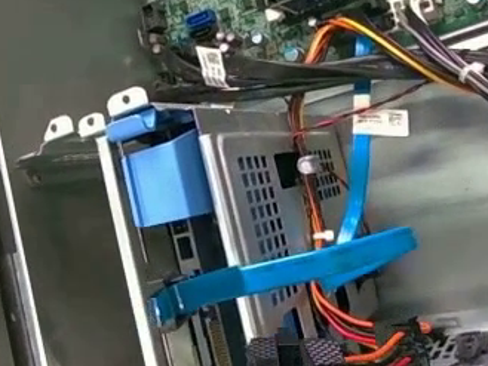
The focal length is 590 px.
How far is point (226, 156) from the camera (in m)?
0.214
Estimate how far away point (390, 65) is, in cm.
25.7
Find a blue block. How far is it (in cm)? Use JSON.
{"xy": [165, 177], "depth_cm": 20.1}
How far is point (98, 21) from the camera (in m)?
0.326
